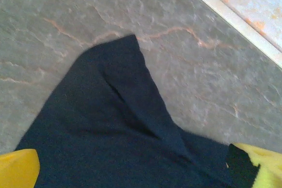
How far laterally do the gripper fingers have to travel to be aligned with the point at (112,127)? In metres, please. Around 0.026 m to the left.
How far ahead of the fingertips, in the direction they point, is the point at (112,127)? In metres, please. The point at (112,127): 0.138 m.
